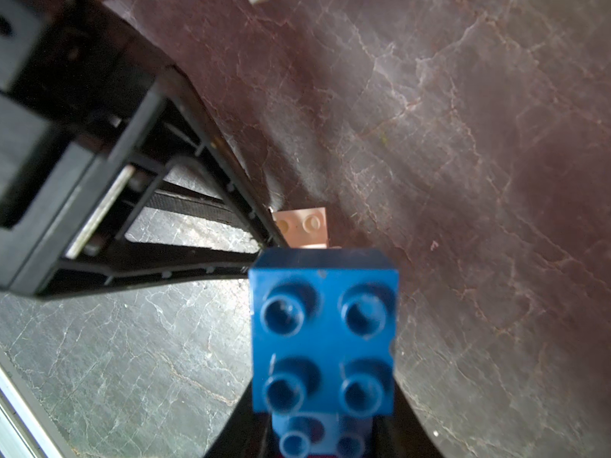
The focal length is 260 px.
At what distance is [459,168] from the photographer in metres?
0.148

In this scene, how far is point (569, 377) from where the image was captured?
15.0 centimetres

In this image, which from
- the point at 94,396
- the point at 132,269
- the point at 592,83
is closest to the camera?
the point at 132,269

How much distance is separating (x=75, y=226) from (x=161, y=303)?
126 millimetres

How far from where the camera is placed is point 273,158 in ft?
0.524

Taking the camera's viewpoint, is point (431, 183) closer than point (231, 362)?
Yes

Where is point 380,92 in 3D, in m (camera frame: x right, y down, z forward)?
(0.044, -0.076, 0.149)

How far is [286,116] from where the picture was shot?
0.514ft

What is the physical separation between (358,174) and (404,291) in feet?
0.238

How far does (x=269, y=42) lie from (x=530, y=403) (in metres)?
0.261

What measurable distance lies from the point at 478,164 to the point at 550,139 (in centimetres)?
4.1

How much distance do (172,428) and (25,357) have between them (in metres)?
0.115

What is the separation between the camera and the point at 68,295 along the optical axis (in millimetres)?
76

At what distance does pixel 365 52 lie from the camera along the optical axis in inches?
5.84

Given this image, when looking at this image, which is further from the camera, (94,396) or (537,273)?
(94,396)

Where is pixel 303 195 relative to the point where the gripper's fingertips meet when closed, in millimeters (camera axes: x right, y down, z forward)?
(-6, -68, 64)

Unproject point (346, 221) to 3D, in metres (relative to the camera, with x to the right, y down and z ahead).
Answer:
(0.025, -0.005, 0.158)

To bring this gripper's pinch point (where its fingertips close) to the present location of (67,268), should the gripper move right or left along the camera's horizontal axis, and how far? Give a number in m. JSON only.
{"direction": "left", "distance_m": 0.068}

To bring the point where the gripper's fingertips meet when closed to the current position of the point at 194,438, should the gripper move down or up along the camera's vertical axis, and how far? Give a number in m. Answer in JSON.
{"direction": "down", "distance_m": 0.085}

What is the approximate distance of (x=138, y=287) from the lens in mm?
87

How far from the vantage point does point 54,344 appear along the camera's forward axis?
189 millimetres

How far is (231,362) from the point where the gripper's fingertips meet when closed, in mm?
101

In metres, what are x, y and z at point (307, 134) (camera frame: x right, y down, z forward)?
(0.002, -0.054, 0.156)

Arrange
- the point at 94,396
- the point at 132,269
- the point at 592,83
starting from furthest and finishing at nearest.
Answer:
the point at 94,396, the point at 592,83, the point at 132,269

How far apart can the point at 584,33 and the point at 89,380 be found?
0.369m

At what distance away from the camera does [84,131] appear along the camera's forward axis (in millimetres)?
62

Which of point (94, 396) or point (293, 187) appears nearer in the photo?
point (293, 187)
